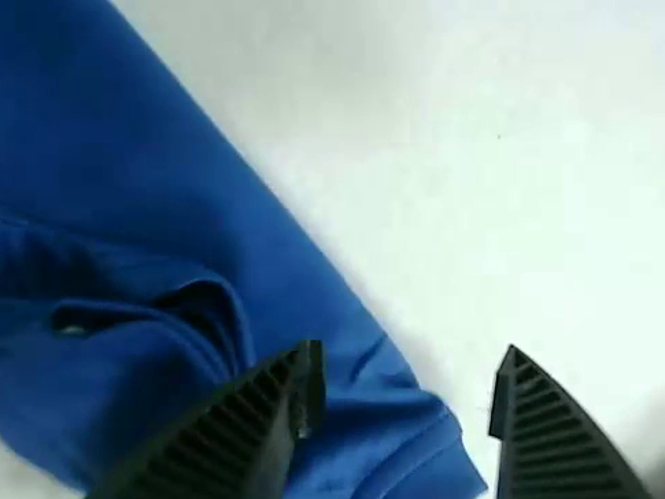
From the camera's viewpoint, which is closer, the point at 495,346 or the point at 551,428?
the point at 551,428

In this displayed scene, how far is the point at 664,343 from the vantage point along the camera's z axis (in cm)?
21.5

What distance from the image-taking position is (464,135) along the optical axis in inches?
7.70

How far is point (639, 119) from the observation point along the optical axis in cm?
20.4

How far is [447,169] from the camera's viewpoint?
0.643 ft

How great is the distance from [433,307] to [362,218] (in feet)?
0.12

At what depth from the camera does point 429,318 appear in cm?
20.0

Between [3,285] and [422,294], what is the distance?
0.399ft

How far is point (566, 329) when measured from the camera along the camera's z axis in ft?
0.68

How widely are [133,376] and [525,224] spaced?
0.423ft

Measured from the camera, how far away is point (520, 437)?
9.7cm

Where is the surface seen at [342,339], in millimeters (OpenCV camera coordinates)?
(3, 27, 187)

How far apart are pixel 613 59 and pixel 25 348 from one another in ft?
0.64

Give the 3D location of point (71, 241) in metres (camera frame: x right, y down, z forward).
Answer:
(-0.072, -0.002, 0.175)

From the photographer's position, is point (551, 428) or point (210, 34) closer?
point (551, 428)

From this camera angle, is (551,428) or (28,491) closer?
(551,428)

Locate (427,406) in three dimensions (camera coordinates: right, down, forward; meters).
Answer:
(0.030, 0.049, 0.190)

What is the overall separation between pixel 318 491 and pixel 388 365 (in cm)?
4.2

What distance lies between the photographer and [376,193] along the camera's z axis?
19.3 centimetres

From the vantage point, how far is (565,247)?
0.672ft

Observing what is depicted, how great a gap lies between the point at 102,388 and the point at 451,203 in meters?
0.12
